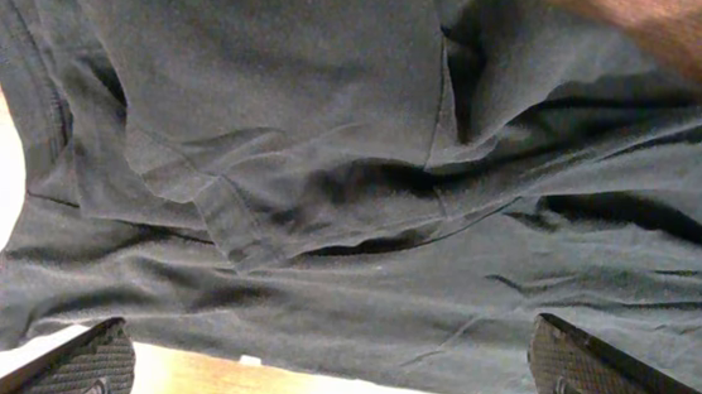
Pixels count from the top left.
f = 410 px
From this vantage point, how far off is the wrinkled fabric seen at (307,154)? approximately 16.9 centimetres
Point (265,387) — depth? approximately 27.3 centimetres
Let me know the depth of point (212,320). approximately 23.2 centimetres
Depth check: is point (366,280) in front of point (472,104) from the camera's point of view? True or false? false
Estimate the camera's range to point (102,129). approximately 17.1 centimetres
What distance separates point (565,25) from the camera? approximately 15.8 centimetres
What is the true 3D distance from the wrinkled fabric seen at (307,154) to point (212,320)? approximately 12.4 centimetres
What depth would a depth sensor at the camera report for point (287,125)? approximately 15.5 centimetres
